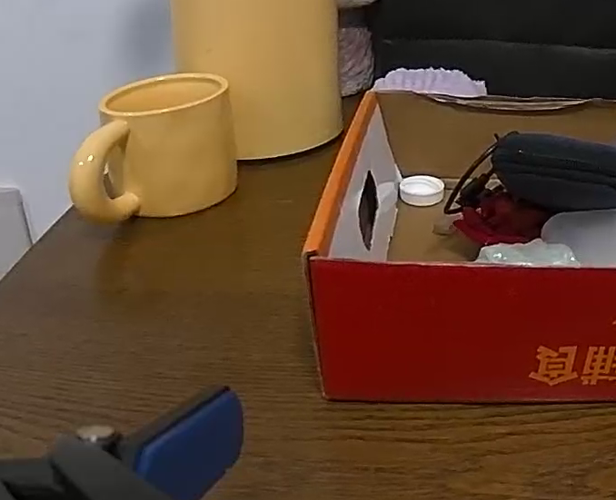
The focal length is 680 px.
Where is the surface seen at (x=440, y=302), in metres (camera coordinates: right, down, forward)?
(0.049, 0.020, 0.248)

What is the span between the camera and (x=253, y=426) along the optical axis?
281 millimetres

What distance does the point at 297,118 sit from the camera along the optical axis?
53.2cm

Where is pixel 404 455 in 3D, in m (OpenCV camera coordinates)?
(0.036, 0.081, 0.256)

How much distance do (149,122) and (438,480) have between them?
0.296 m

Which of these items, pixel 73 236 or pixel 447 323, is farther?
pixel 73 236

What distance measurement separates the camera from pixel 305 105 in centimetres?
53.3

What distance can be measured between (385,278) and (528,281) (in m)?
0.052

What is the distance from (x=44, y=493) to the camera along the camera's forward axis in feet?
0.296

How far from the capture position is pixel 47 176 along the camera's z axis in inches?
37.11

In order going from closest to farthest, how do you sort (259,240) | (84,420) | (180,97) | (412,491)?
(412,491)
(84,420)
(259,240)
(180,97)

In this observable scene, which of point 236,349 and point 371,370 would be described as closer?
point 371,370

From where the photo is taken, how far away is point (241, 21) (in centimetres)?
49.1

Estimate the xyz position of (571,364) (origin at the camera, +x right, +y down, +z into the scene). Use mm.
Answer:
(104, 47, 254)

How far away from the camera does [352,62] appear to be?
668 mm

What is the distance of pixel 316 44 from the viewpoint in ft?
1.726

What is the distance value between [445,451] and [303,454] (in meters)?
0.057

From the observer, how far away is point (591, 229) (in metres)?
0.320

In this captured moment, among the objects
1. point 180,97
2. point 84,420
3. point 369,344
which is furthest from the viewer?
point 180,97

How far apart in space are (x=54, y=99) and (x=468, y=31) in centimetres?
57.4

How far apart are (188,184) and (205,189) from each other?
14mm

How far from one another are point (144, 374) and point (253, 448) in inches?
3.10

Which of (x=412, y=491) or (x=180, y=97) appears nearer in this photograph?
(x=412, y=491)
